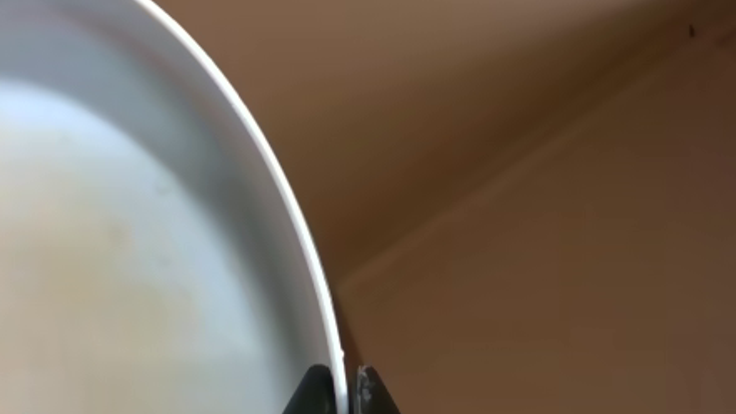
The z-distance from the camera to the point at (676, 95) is 30 in.
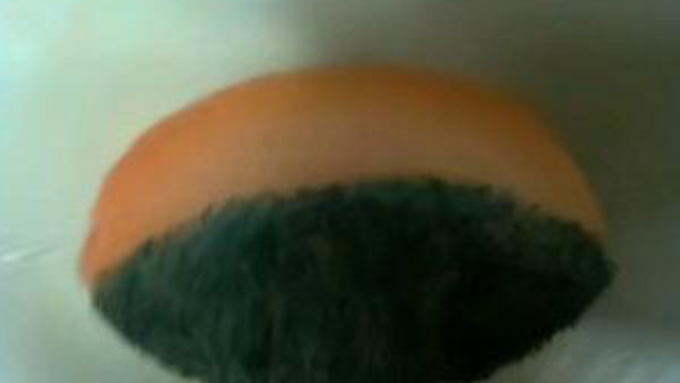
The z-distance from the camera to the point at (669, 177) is 4 in.
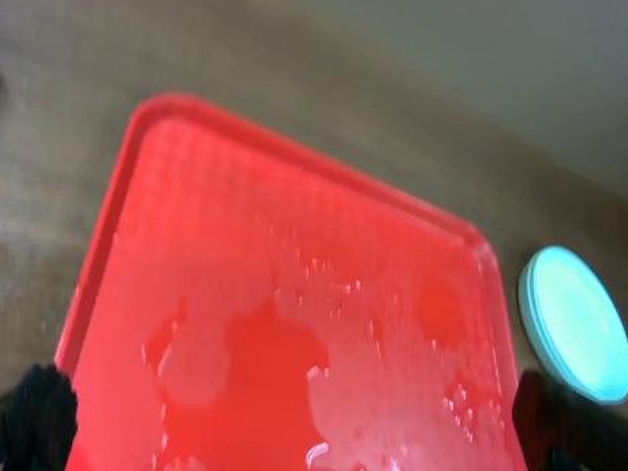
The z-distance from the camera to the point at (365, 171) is 18 in.
